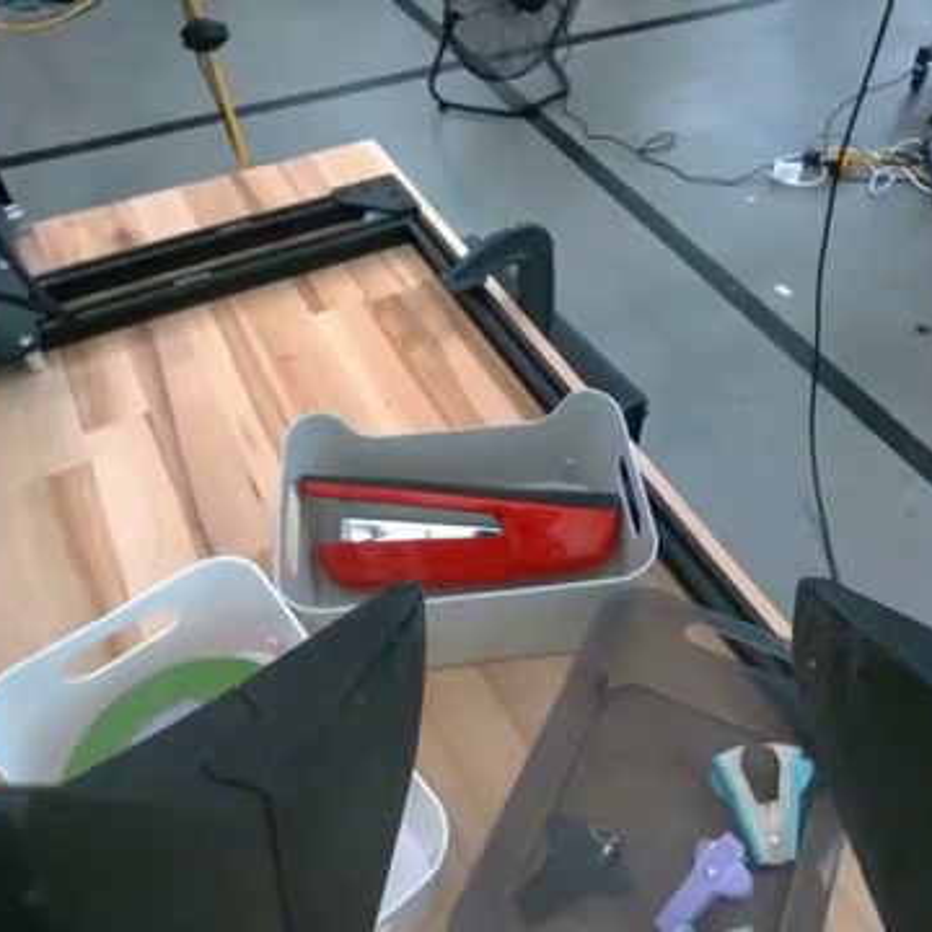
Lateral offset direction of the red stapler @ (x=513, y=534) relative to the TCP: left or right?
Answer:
left
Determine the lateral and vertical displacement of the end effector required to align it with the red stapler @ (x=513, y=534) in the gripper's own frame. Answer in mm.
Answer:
left by 27mm, down by 148mm
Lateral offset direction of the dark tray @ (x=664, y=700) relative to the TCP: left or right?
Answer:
right
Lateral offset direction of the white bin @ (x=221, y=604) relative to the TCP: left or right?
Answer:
left
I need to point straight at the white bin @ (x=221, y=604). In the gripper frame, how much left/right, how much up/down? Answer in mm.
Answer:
left by 176mm, down by 161mm
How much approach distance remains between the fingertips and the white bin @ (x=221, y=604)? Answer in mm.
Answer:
about 284mm
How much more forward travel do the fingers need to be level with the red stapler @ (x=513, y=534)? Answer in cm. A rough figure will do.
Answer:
about 34cm
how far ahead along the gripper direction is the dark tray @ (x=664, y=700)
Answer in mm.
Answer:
about 290mm
